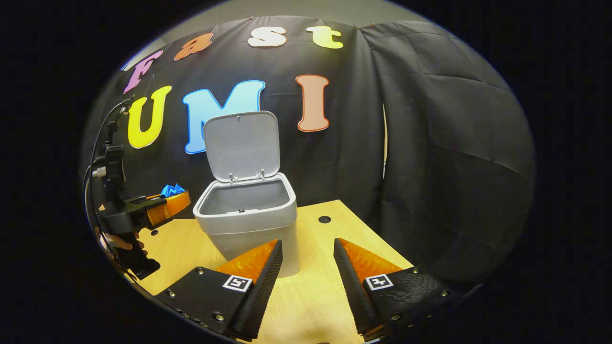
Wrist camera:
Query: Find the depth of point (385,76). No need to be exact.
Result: About 19 in.
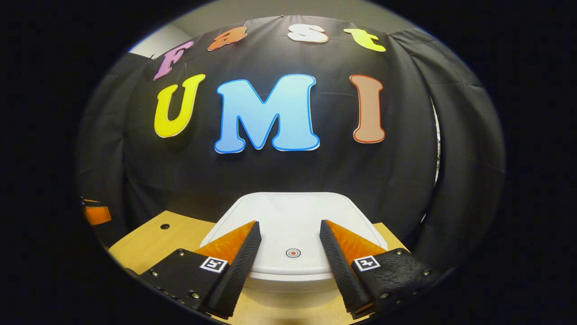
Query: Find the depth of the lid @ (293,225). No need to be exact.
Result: About 7 in.
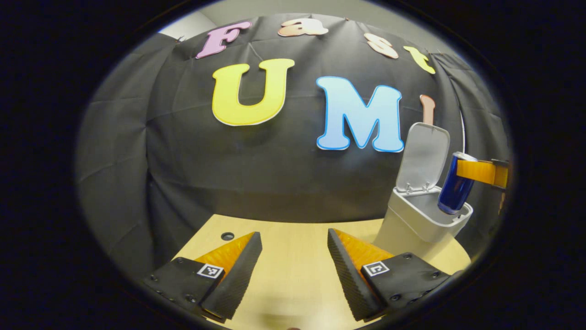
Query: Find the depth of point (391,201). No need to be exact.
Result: About 12 in.
